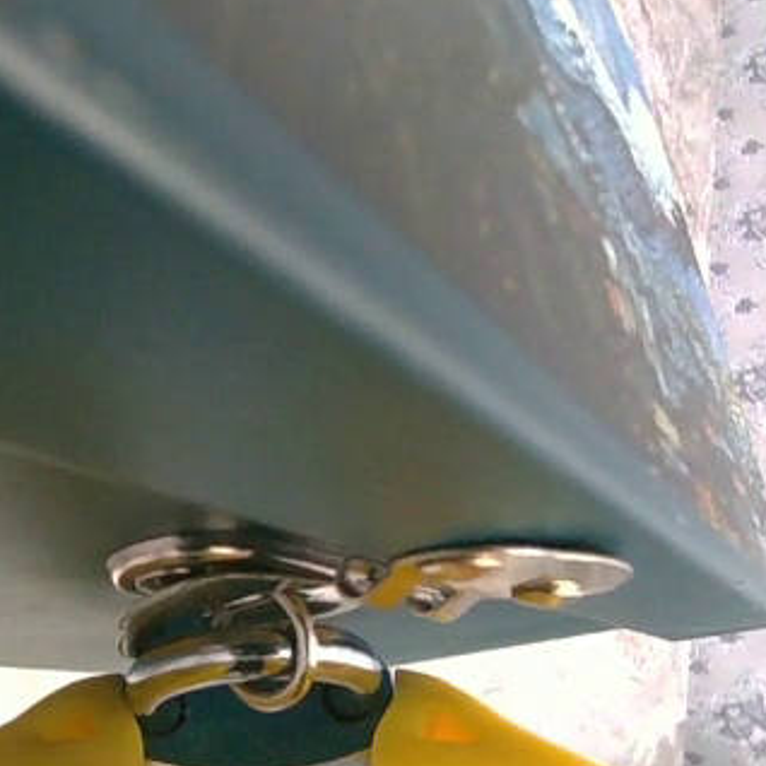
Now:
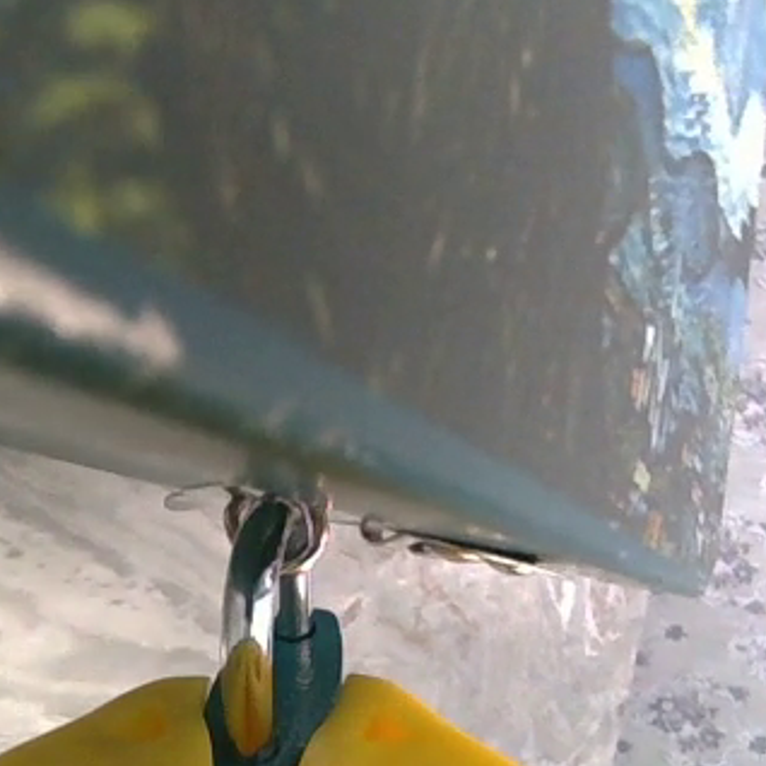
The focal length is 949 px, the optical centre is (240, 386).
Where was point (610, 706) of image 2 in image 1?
[670, 726]
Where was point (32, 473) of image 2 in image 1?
out of view
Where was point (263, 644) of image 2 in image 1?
moved
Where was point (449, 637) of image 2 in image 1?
hidden
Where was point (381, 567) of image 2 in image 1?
hidden
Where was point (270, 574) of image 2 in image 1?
moved
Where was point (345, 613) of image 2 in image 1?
out of view
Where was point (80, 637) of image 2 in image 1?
out of view
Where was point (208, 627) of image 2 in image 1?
out of view
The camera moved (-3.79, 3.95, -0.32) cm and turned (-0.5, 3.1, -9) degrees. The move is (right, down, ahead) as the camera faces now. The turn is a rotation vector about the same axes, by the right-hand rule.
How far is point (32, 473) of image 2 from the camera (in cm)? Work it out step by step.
Match in image 1: out of view, so can't triangulate
Depth ≈ 14.0 cm
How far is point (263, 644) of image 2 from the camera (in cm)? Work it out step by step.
Match in image 1: it moved, so can't triangulate
Depth ≈ 8.0 cm
